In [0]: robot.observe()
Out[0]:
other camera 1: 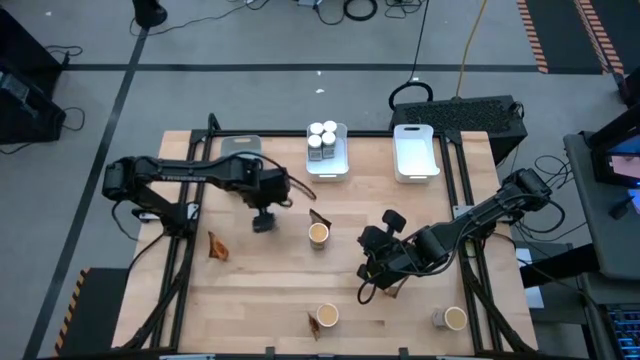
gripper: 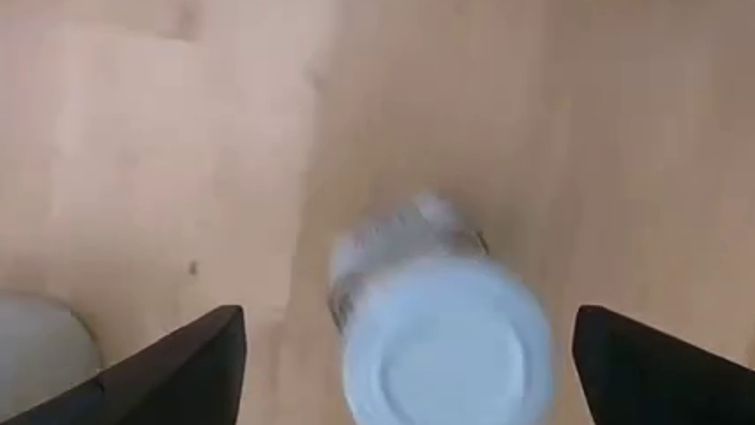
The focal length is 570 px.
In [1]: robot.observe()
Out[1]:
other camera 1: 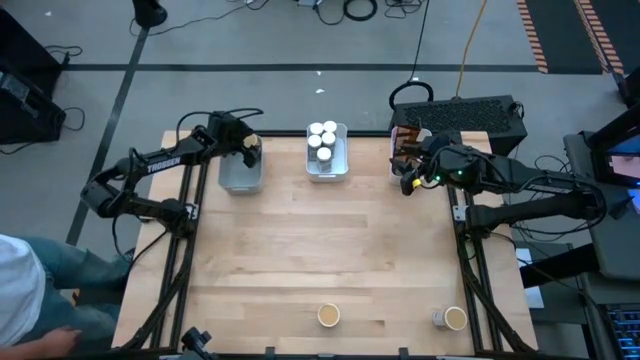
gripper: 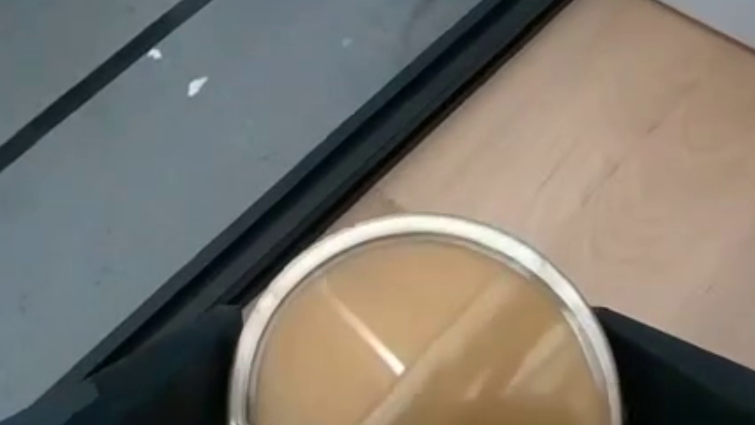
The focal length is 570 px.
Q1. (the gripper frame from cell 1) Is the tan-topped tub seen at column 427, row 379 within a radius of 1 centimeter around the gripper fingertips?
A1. no

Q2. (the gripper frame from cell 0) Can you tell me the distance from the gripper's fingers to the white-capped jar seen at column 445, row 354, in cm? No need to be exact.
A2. About 1 centimeter straight-line.

